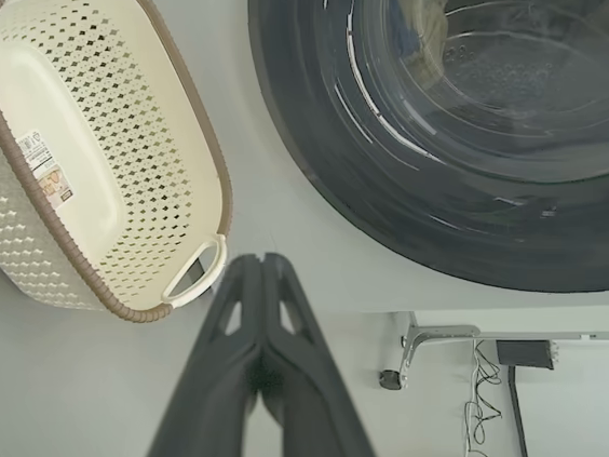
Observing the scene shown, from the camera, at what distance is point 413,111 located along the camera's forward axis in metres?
0.50

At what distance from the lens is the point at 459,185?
48.1 centimetres

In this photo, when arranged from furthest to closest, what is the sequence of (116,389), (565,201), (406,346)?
(406,346) > (116,389) > (565,201)

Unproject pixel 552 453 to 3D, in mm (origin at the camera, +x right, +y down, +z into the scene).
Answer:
(1632, 1484, 3715)

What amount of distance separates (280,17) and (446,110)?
17.7cm

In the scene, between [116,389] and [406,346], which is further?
[406,346]

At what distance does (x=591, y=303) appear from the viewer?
1.661 ft

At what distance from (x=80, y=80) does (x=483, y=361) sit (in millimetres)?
2528

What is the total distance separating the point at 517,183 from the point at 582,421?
143.60 inches

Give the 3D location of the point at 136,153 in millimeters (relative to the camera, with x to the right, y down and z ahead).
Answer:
(-181, -80, 553)

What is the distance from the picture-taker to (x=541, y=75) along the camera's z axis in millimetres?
464

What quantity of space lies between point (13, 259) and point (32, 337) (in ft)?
0.35

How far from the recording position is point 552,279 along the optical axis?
0.48m

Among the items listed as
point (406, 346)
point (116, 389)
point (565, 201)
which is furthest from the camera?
point (406, 346)

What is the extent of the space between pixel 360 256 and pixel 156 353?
268mm

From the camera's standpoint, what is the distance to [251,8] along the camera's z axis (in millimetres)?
445

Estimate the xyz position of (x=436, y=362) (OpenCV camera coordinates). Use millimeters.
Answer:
(444, 452, 1868)

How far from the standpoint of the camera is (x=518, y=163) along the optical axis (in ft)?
1.62

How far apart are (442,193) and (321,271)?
183 millimetres

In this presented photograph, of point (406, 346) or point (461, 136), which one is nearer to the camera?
point (461, 136)

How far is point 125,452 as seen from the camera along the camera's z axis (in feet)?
1.87

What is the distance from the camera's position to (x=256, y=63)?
1.540ft
